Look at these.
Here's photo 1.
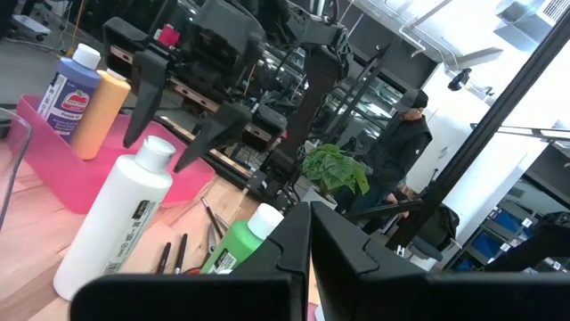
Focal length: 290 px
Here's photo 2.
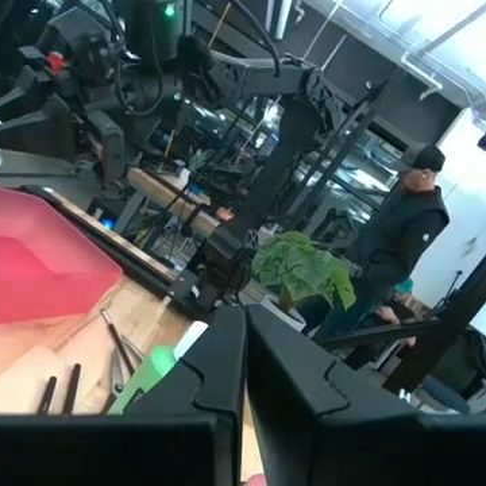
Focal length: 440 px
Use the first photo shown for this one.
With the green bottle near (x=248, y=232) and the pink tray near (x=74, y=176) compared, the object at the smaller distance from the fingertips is the green bottle.
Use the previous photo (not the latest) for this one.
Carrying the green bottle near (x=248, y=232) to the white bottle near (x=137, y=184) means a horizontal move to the left in the frame.
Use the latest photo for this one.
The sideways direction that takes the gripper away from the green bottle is right.
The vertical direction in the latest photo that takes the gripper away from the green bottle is up.
